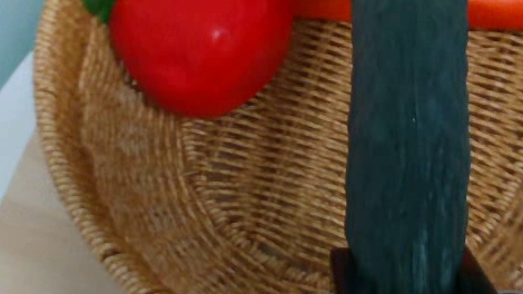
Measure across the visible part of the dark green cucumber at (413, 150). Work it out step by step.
Actual size ≈ 3.0 cm
Edge pixels: (348, 150), (470, 151)
Size in pixels = sqrt((470 - 348)^2 + (151 - 150)^2) = 122 px
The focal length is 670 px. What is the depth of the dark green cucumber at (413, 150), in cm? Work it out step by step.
Distance = focal length * actual size / size in pixels = 670 * 3.0 / 122 = 16.5 cm
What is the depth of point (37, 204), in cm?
32.8
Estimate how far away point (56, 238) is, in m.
0.324
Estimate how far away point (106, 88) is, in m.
0.320
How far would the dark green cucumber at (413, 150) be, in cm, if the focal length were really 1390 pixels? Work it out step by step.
Distance = focal length * actual size / size in pixels = 1390 * 3.0 / 122 = 34.2 cm
